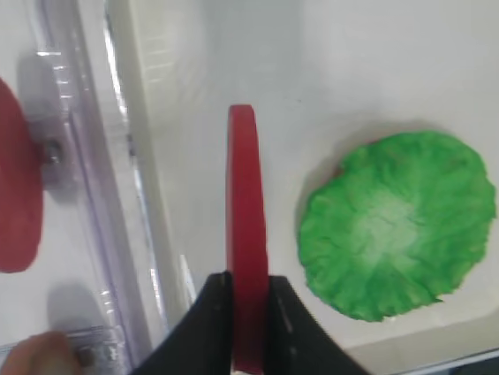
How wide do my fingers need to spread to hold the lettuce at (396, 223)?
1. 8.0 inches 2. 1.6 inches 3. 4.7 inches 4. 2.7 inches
3.
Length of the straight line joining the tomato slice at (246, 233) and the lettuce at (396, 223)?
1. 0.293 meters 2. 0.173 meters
2.
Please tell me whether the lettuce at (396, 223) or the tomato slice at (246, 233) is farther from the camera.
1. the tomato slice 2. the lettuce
2.
